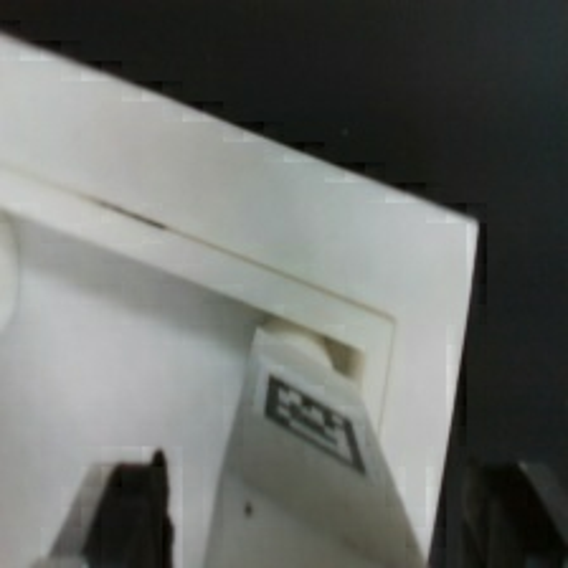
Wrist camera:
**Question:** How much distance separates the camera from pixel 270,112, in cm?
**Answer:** 14.1

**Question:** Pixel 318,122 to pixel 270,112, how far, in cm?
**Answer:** 1.7

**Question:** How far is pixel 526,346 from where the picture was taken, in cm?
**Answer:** 14.8

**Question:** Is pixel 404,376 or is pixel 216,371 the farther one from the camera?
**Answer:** pixel 216,371

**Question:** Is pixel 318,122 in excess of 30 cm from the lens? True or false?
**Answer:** False.

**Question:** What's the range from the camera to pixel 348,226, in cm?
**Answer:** 11.7

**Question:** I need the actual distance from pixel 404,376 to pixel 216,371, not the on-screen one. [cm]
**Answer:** 6.6

